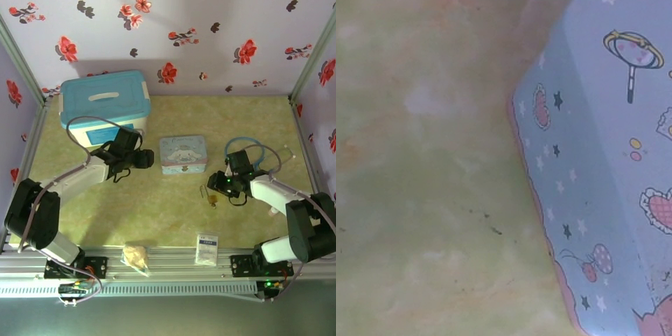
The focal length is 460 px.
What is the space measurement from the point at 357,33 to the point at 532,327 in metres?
0.157

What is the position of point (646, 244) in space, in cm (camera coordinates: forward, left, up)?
(14.2, -4.4, -2.4)

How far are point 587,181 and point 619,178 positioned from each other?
0.017 metres

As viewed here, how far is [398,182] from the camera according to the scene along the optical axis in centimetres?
20.1

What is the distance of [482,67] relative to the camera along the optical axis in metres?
0.227

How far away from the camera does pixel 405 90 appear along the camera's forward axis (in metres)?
0.213

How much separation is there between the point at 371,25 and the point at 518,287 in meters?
0.140

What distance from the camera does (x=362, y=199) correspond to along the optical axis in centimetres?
19.4

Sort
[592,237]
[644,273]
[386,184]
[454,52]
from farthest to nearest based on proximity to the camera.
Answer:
[454,52] > [386,184] > [592,237] > [644,273]

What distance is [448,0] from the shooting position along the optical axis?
0.760 ft

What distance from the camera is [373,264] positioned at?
18.9 cm

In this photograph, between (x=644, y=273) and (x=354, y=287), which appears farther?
(x=354, y=287)

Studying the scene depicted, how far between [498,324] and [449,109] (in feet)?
0.331

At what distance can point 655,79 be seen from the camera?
6.23 inches

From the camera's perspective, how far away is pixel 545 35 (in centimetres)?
24.3

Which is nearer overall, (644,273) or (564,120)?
(644,273)

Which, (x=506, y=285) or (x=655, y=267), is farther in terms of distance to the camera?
(x=506, y=285)

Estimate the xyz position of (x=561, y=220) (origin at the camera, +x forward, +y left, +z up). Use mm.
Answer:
(191, -24, -22)

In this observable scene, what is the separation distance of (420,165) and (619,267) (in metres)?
0.099

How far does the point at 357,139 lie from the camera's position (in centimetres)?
20.1

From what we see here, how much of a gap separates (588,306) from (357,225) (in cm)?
10.2

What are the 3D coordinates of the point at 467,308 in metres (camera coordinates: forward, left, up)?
(0.195, 0.016, -0.061)

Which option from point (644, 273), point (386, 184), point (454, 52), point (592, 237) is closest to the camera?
point (644, 273)
